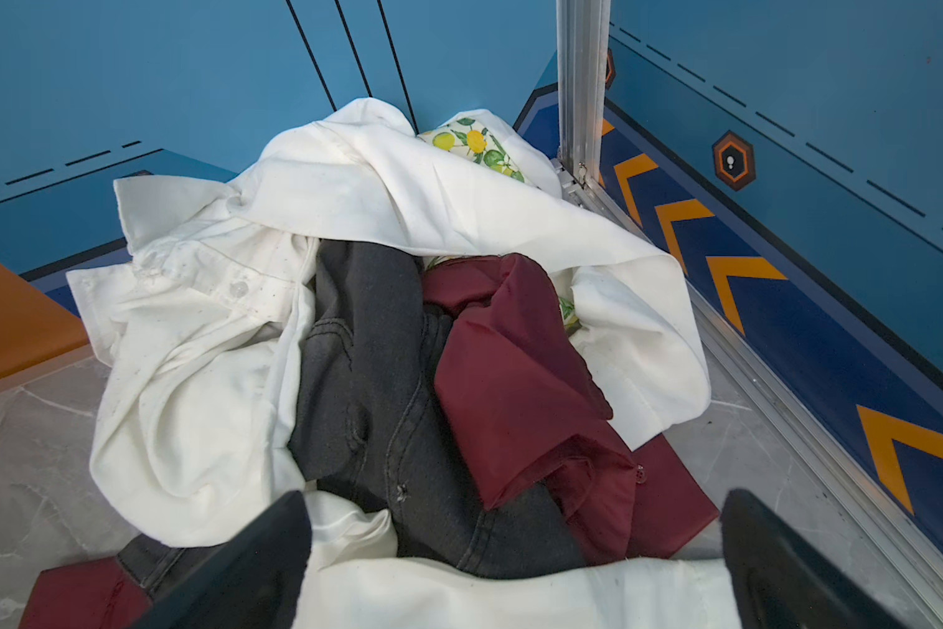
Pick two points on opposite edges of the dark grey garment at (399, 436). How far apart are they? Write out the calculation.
Real span ~ 20.1 cm
Edges: (314, 287), (479, 575)
Span in the image = sqrt((479 - 314)**2 + (575 - 287)**2) = 332 px
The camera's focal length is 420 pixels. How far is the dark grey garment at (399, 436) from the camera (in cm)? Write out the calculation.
Depth = focal length * real span / span in the image = 420 * 20.1 / 332 = 25.4 cm
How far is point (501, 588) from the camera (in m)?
0.205
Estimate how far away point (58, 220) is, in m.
0.379
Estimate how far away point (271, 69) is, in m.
0.378
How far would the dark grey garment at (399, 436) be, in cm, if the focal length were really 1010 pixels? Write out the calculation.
Depth = focal length * real span / span in the image = 1010 * 20.1 / 332 = 61.1 cm
